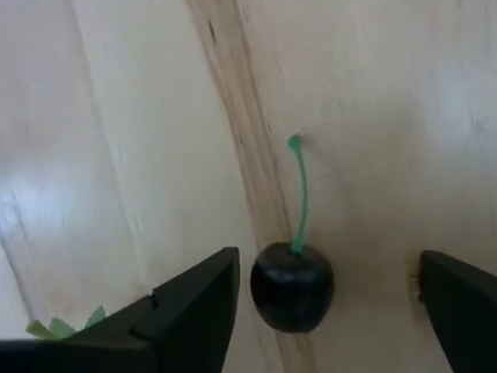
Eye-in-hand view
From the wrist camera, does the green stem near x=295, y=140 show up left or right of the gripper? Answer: left
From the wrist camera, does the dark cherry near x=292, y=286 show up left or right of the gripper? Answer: left
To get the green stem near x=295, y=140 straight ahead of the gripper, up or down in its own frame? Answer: up
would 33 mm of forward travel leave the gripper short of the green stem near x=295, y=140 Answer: nope
